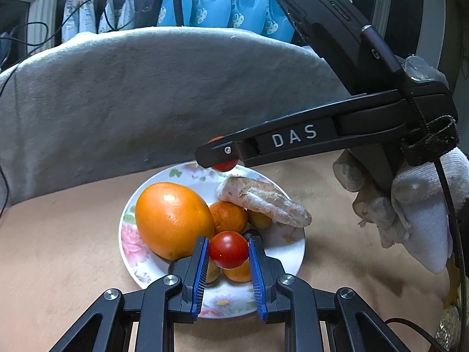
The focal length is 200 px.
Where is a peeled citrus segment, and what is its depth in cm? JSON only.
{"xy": [255, 195], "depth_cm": 17.3}
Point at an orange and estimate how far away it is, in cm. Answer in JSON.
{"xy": [172, 215], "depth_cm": 14.4}
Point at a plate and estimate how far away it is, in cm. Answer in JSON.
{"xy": [226, 297], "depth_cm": 14.0}
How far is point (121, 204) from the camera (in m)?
0.214
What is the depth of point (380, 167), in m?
0.083
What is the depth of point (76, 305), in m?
0.120
